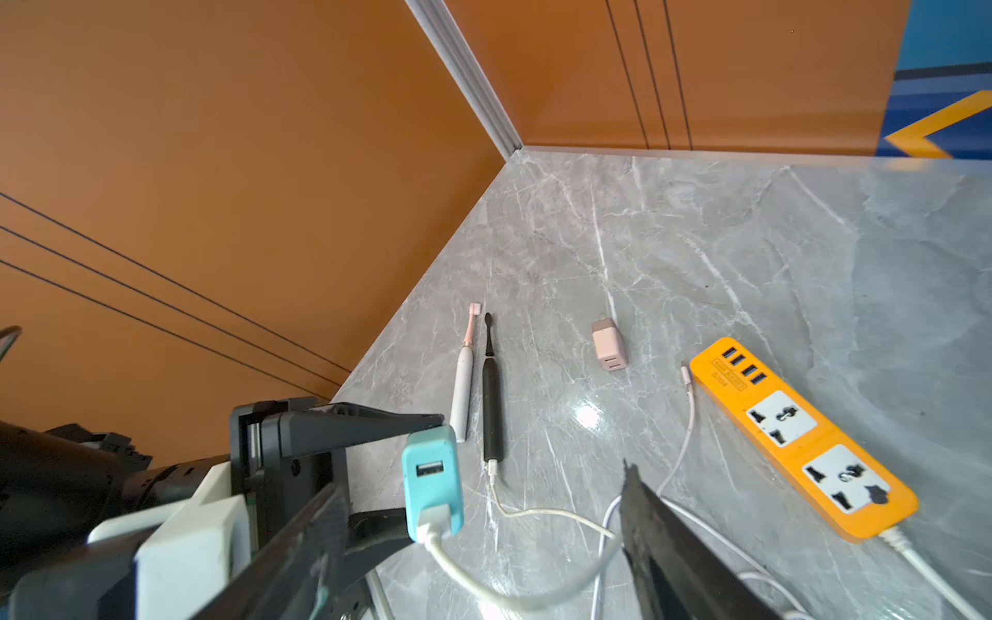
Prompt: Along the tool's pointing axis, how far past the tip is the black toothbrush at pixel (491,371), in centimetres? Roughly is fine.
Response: About 35 cm, forward only.

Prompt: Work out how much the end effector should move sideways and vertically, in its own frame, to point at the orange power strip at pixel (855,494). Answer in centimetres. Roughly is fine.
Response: Move 26 cm to the right and 14 cm down.

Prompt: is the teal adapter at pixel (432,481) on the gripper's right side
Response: no

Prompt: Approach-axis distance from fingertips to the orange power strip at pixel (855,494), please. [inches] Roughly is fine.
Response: Roughly 4 in.

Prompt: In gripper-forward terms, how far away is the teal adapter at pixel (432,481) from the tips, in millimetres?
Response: 46 mm ahead.

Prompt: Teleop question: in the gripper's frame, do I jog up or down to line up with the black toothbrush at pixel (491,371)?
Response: In the gripper's own frame, the vertical direction toward the black toothbrush at pixel (491,371) is down.

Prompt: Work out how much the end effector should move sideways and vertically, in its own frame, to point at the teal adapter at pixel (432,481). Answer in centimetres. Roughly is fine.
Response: The sideways and vertical offset from the gripper's axis to the teal adapter at pixel (432,481) is 3 cm to the left and 5 cm down.

